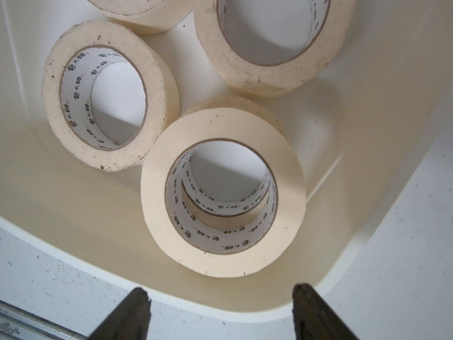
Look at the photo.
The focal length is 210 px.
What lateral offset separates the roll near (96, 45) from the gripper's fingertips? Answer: left by 9.8 centimeters
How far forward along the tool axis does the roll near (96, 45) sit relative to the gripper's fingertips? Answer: 13.6 centimeters
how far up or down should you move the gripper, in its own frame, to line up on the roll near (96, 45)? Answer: up by 10.4 centimeters
